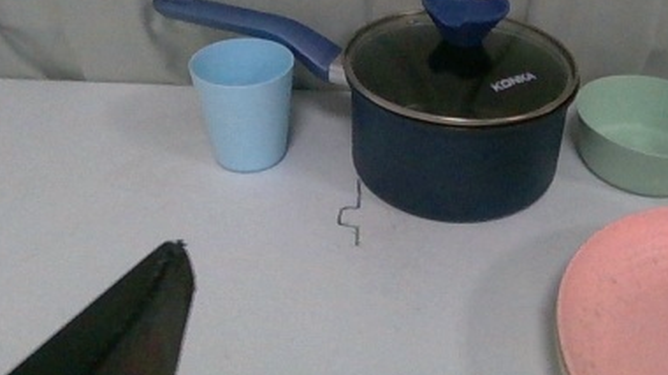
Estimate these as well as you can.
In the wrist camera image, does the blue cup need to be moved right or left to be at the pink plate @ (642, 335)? Right
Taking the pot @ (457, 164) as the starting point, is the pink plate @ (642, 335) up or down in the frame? Down
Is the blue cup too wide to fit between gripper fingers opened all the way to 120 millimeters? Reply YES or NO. NO
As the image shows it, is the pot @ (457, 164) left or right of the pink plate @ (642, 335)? Left
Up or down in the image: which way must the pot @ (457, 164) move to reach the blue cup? Up
